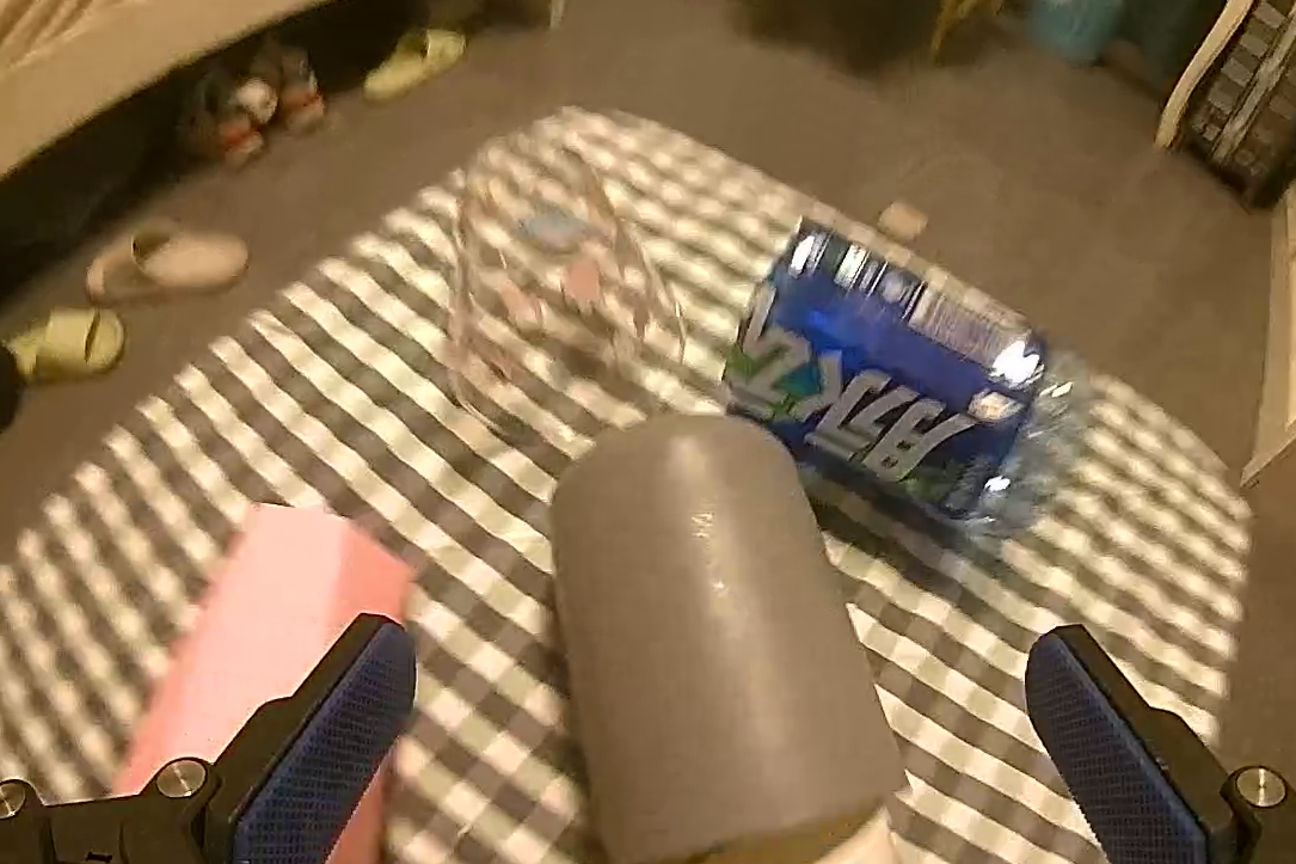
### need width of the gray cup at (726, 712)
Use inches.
2.5 in wide.

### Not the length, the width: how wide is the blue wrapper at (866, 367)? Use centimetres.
About 5.9 cm across.

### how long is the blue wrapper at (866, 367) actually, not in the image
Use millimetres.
About 86 mm.

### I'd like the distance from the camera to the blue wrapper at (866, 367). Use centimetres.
The blue wrapper at (866, 367) sits about 20.4 cm away.

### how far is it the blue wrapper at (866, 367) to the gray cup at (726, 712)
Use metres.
Roughly 0.108 m.

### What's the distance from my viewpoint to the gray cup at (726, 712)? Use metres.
Roughly 0.132 m.

